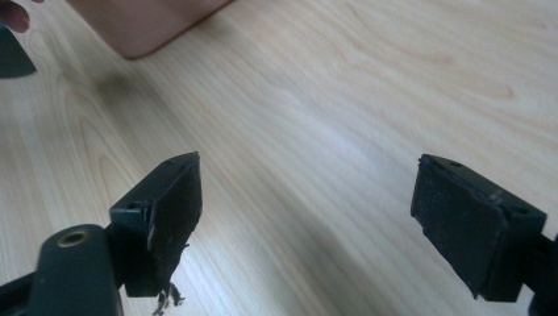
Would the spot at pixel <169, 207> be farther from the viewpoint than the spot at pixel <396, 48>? No.
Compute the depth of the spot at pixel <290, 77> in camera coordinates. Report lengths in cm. 20.9
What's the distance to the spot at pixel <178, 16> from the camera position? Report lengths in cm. 23.8
